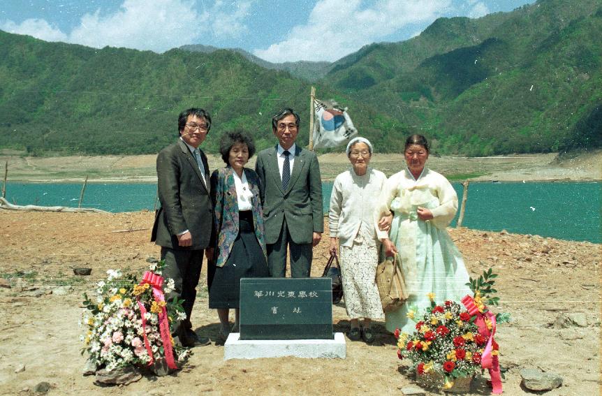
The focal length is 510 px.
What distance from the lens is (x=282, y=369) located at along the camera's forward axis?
355 centimetres

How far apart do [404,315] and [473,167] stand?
5688cm

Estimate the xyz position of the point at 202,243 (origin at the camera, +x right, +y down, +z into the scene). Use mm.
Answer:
(-736, 341, 3844)

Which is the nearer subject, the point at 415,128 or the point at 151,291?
the point at 151,291

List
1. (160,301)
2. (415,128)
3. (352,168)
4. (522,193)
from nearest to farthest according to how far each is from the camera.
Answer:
(160,301)
(352,168)
(522,193)
(415,128)

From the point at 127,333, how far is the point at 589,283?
258 inches

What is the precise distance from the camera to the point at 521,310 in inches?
225

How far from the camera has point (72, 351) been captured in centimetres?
411

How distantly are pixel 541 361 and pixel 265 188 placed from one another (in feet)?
8.39

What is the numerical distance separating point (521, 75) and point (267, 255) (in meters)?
76.9

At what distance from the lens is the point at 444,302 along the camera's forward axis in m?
3.77

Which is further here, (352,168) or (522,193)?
(522,193)

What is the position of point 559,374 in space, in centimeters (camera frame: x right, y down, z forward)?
(189, 129, 373)

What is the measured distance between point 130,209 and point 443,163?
39.7 meters

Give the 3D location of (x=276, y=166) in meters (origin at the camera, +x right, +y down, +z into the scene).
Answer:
(-0.20, -0.25, 4.13)

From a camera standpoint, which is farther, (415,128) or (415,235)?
(415,128)

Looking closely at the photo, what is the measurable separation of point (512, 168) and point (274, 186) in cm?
6328

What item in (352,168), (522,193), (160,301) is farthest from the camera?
(522,193)

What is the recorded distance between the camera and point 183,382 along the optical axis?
3434mm

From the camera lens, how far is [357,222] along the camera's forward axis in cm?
427

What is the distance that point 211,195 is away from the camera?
13.2 ft

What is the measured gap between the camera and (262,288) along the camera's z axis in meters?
3.80

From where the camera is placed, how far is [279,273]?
13.5 feet
